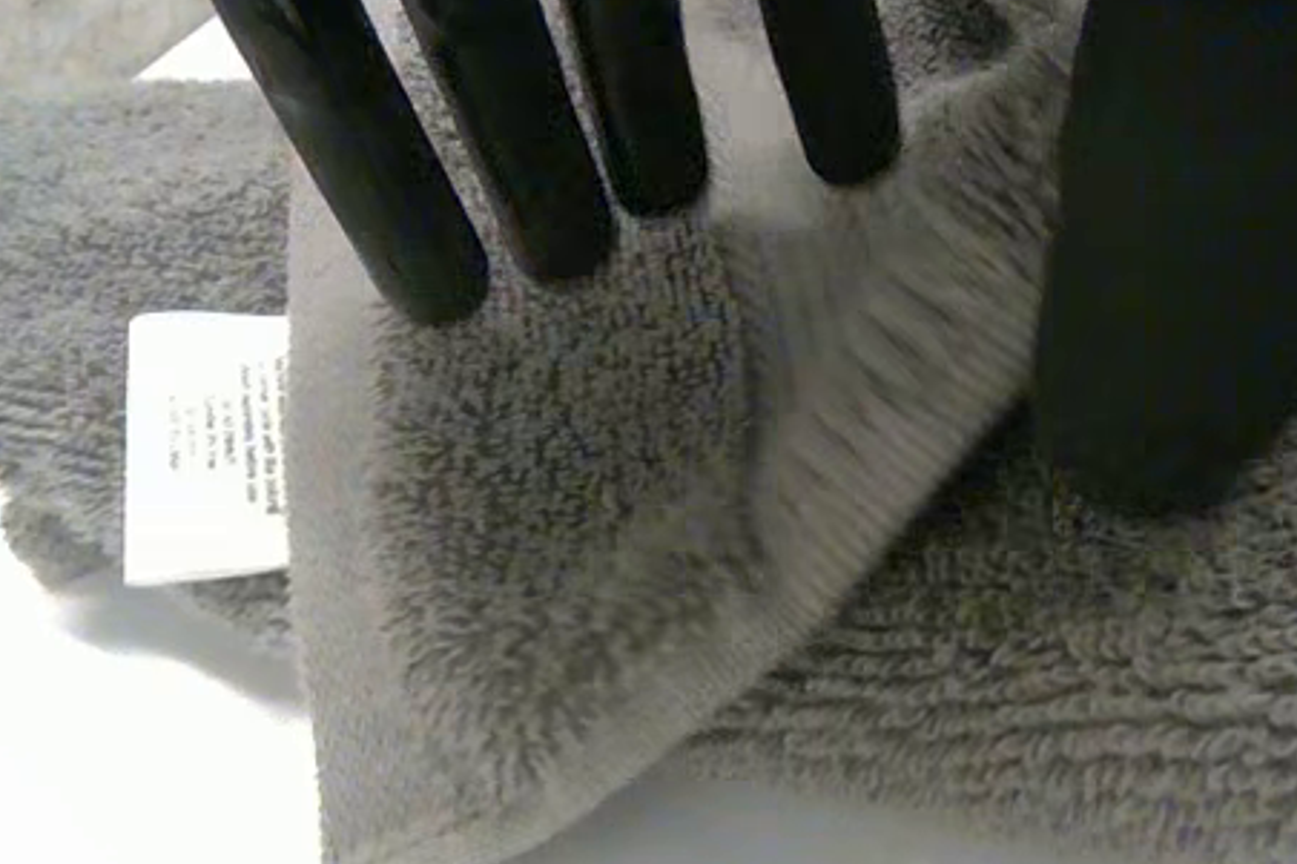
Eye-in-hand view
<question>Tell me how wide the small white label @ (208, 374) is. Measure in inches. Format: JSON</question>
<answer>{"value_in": 0.9}</answer>
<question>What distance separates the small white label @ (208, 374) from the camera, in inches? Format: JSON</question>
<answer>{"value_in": 6.9}</answer>
